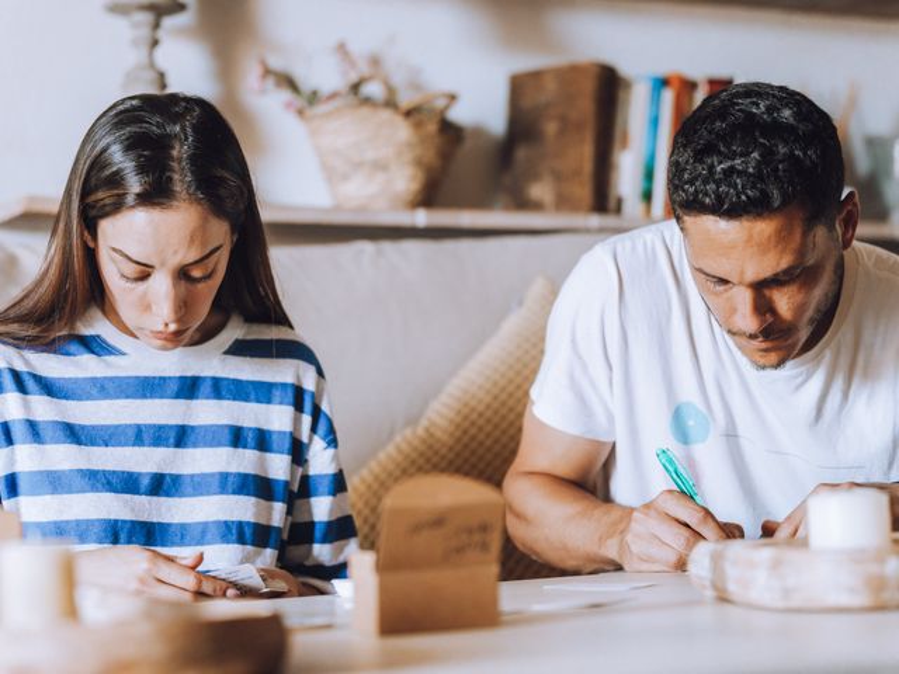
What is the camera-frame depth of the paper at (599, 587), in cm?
109.9
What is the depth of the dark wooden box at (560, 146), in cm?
256.1
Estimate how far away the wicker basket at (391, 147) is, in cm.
238.9
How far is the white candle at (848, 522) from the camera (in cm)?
89.8
